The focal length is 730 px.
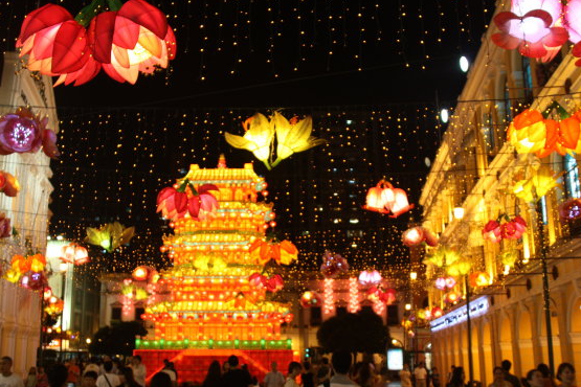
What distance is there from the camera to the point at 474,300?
2967 centimetres

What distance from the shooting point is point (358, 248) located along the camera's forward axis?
6479cm

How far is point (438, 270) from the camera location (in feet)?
113

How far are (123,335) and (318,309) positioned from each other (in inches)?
772

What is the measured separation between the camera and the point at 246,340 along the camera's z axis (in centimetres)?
3253

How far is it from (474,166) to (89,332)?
4239 cm

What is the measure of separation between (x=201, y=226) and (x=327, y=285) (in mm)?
27084

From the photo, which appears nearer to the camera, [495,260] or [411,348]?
[495,260]

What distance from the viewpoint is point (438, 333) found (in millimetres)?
42658

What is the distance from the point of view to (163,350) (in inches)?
1277

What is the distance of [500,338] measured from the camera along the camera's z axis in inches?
1034

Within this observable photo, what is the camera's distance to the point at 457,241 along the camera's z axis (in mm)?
33592

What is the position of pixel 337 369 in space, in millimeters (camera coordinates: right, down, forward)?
(377, 1413, 5832)

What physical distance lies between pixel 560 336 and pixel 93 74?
49.2 feet

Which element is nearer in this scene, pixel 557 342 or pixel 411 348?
pixel 557 342

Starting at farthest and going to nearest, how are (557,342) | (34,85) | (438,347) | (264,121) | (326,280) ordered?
1. (326,280)
2. (438,347)
3. (34,85)
4. (557,342)
5. (264,121)

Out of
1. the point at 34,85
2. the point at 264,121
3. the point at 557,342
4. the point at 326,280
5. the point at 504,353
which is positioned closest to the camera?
the point at 264,121

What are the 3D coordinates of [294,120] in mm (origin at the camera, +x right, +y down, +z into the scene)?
(69, -1209, 12201)

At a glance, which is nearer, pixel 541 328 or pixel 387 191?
pixel 387 191

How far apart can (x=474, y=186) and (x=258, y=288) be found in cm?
1037

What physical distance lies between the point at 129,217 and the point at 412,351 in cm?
2252

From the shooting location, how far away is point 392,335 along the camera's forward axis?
62791mm

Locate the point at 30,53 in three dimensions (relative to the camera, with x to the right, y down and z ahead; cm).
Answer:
(-262, -141, 735)
